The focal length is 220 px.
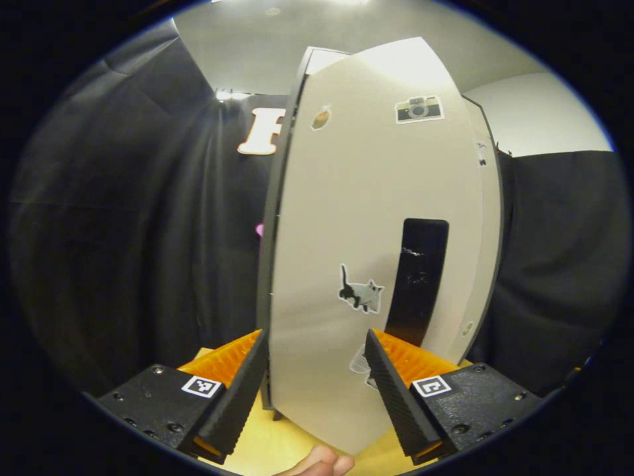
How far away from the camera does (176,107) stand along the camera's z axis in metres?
0.502

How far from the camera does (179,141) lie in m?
0.636

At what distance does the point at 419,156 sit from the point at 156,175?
0.771 metres

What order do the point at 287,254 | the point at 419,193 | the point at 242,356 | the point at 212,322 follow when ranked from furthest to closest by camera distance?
the point at 212,322, the point at 287,254, the point at 419,193, the point at 242,356

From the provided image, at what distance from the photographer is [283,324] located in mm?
282

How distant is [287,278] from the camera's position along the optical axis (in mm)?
282

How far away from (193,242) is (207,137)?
0.598 m

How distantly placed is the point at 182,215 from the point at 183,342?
0.634 metres

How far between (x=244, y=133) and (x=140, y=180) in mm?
600

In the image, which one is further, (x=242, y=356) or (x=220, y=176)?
(x=220, y=176)

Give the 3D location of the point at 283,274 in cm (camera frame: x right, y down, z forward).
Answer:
(-4.6, 5.7, 28.6)

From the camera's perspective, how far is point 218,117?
851mm

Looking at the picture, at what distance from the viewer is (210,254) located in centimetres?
86.7

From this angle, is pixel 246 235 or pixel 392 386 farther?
pixel 246 235

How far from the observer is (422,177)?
0.540 feet

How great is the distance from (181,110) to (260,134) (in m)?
0.412

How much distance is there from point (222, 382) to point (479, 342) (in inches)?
60.24

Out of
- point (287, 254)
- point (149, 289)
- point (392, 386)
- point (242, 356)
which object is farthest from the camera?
point (149, 289)

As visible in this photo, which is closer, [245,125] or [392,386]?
[392,386]

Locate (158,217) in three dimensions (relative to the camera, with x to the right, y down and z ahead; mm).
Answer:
(-578, -85, 607)

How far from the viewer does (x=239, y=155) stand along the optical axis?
87.6 centimetres

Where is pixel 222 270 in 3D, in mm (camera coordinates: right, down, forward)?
(-424, 166, 874)

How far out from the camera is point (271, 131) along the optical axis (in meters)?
0.859
